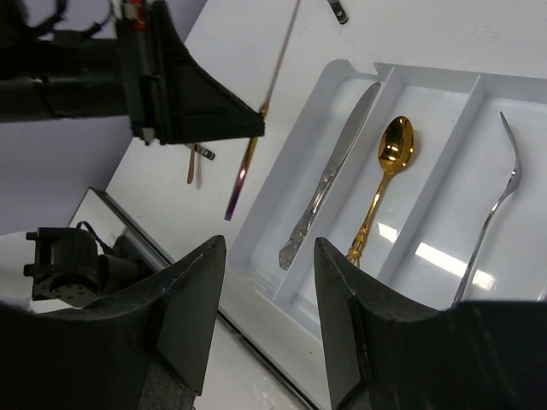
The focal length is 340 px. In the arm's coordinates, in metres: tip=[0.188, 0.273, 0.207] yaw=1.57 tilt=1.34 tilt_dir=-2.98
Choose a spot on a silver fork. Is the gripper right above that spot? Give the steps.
Silver fork: pixel (514, 180)
Where the gripper would land: (404, 296)
Error right in the picture ≈ 0.100 m
Error up in the picture ≈ 0.078 m
Picture right, in the arm's axes = (cos(yaw), sin(yaw)) = (cos(1.57), sin(1.57)) = (0.001, 1.000)
Picture up, in the arm's axes = (-sin(yaw), cos(yaw)) = (-1.000, 0.001)
Move = error right × picture right + error up × picture up = 0.100 × (0.001, 1.000) + 0.078 × (-1.000, 0.001) = (-0.078, 0.100) m
Target = tip + move = (0.188, 0.273) + (-0.078, 0.100) = (0.110, 0.373) m
Length of the move = √((-0.078)² + 0.100²) = 0.127 m
Lined up (within 0.02 m)? 0.127 ≥ 0.02, so no
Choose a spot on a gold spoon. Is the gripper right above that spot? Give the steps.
Gold spoon: pixel (390, 171)
Where the gripper would land: (404, 296)
Error right in the picture ≈ 0.007 m, after correcting for the viewing angle (in raw pixels, the point is left of the landing spot)
Error up in the picture ≈ 0.116 m
Picture right, in the arm's axes = (cos(yaw), sin(yaw)) = (cos(1.57), sin(1.57)) = (0.001, 1.000)
Picture up, in the arm's axes = (-sin(yaw), cos(yaw)) = (-1.000, 0.001)
Move = error right × picture right + error up × picture up = 0.007 × (0.001, 1.000) + 0.116 × (-1.000, 0.001) = (-0.116, 0.007) m
Target = tip + move = (0.188, 0.273) + (-0.116, 0.007) = (0.072, 0.280) m
Length of the move = √((-0.116)² + 0.007²) = 0.116 m
Lined up (within 0.02 m)? 0.116 ≥ 0.02, so no
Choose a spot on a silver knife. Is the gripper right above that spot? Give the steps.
Silver knife: pixel (335, 169)
Where the gripper would land: (404, 296)
Error right in the picture ≈ -0.052 m
Error up in the picture ≈ 0.139 m
Picture right, in the arm's axes = (cos(yaw), sin(yaw)) = (cos(1.57), sin(1.57)) = (0.001, 1.000)
Picture up, in the arm's axes = (-sin(yaw), cos(yaw)) = (-1.000, 0.001)
Move = error right × picture right + error up × picture up = -0.052 × (0.001, 1.000) + 0.139 × (-1.000, 0.001) = (-0.139, -0.052) m
Target = tip + move = (0.188, 0.273) + (-0.139, -0.052) = (0.049, 0.221) m
Length of the move = √((-0.139)² + (-0.052)²) = 0.148 m
Lined up (within 0.02 m)? 0.148 ≥ 0.02, so no
